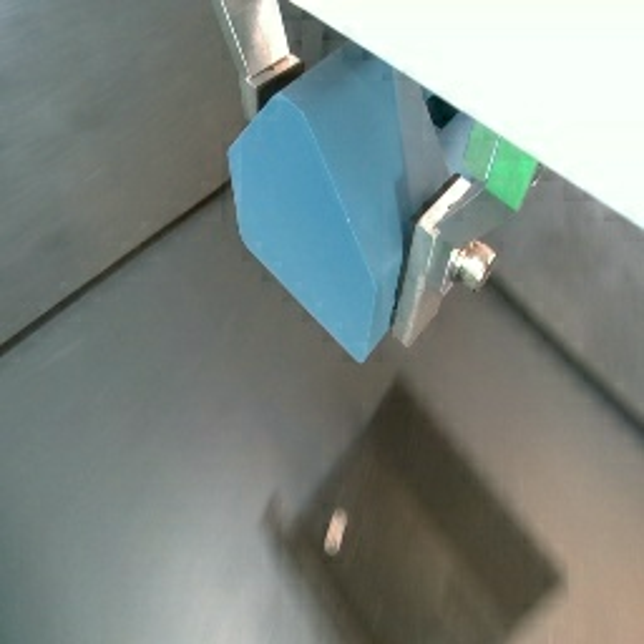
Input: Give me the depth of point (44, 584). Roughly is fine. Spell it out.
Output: twenty-three centimetres
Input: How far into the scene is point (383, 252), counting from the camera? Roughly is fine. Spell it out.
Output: eleven centimetres
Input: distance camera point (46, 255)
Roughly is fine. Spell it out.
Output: twenty-nine centimetres
